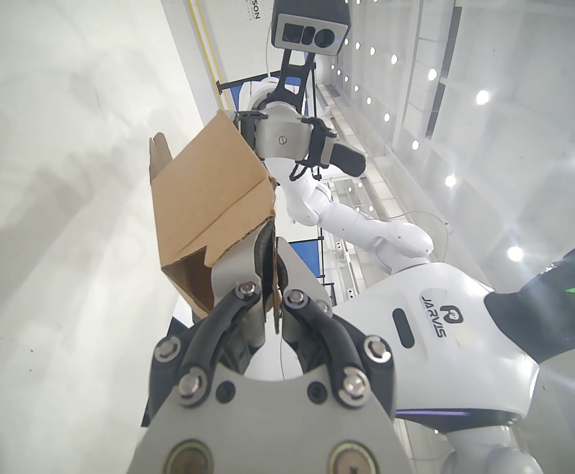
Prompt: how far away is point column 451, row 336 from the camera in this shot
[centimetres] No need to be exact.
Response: 32 centimetres.

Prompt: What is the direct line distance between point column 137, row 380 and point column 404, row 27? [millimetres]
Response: ~6723 millimetres

